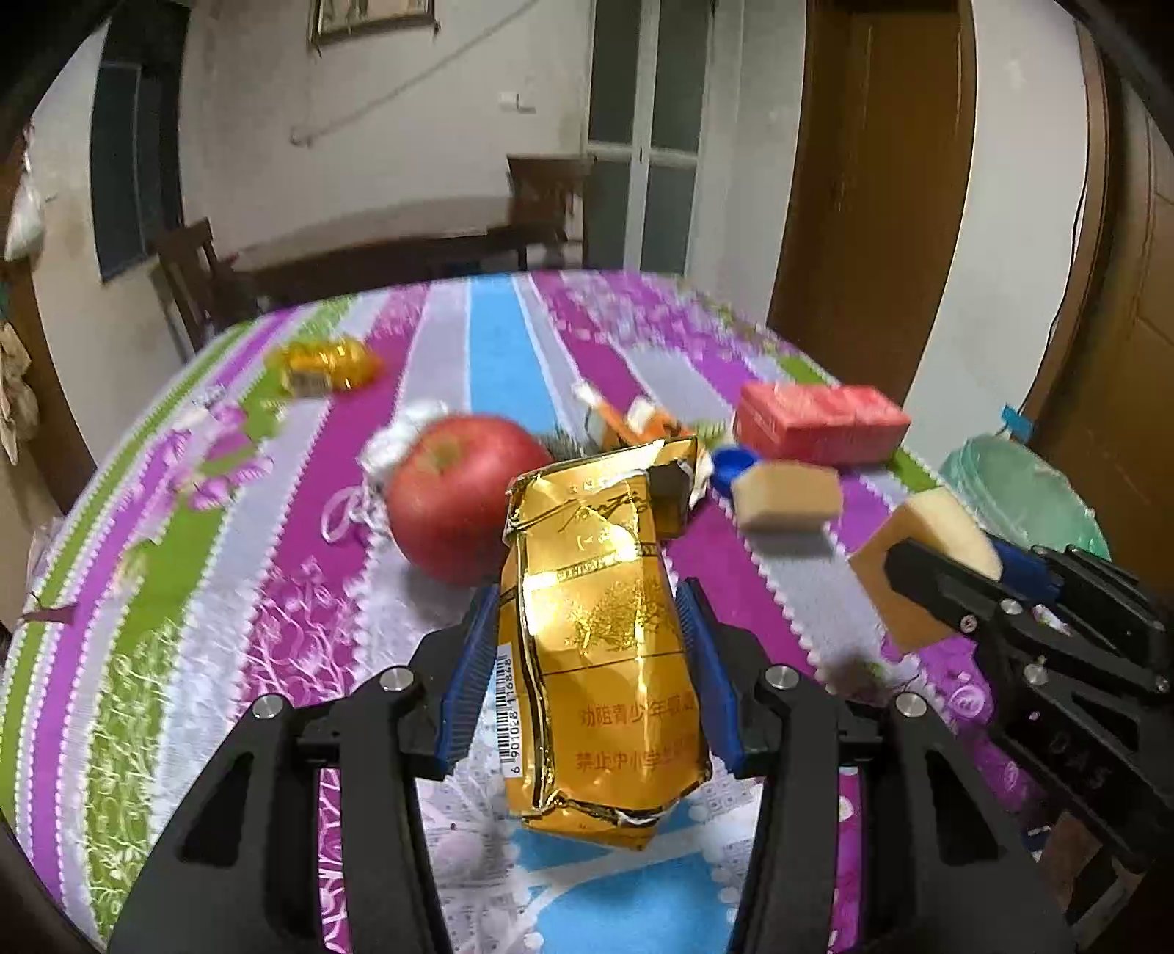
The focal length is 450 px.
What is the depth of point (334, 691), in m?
0.15
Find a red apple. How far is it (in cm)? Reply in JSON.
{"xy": [456, 500], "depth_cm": 15.4}
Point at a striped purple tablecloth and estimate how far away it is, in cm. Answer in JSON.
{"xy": [221, 573], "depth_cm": 18.1}
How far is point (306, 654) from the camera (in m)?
0.16
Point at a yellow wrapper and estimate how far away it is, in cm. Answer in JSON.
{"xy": [323, 364], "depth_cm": 30.8}
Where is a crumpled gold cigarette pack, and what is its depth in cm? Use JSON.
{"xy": [599, 661], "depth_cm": 8.9}
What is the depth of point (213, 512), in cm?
21.4
